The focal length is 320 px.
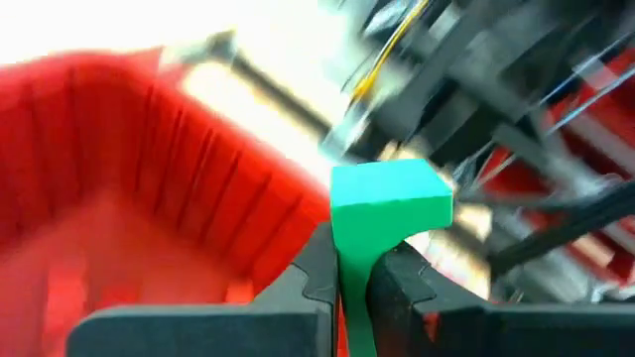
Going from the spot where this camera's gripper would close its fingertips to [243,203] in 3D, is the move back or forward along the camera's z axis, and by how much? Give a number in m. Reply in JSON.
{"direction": "forward", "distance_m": 0.203}

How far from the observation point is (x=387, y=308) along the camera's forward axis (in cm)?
6.9

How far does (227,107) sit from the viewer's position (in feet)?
1.940

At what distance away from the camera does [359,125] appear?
723 mm

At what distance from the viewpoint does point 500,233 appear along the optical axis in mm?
754

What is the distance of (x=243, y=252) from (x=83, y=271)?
16.6cm

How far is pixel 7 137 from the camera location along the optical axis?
240 mm

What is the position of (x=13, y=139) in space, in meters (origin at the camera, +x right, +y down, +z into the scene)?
(-0.236, -0.032, 0.244)

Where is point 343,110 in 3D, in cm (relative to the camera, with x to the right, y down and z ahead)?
(5.6, -16.9, 76.4)

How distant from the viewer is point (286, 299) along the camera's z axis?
60 millimetres

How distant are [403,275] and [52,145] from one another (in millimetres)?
331

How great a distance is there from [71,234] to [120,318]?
0.403 metres

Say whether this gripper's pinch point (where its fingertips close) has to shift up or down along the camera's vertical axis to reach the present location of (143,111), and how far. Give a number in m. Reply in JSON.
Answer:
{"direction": "up", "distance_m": 0.084}

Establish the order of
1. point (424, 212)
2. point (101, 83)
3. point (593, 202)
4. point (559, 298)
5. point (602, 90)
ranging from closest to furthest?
1. point (424, 212)
2. point (101, 83)
3. point (593, 202)
4. point (559, 298)
5. point (602, 90)

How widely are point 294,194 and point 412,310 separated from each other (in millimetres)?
231

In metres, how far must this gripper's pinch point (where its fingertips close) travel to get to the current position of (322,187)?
0.177

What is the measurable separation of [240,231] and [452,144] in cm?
105.0

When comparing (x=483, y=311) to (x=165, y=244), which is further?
(x=165, y=244)

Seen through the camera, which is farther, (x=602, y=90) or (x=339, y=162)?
(x=602, y=90)

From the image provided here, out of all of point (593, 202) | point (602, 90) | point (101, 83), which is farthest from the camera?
point (602, 90)

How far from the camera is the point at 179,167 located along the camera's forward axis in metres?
0.318

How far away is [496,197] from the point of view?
23.28 inches

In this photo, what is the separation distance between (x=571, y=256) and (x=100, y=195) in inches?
105.54

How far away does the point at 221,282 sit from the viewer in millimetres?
387

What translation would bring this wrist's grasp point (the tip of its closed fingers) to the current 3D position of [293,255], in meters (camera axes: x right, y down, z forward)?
(-0.038, 0.056, 0.216)

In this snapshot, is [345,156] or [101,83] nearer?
[101,83]

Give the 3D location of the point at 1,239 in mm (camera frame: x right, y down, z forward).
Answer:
(-293, 53, 292)
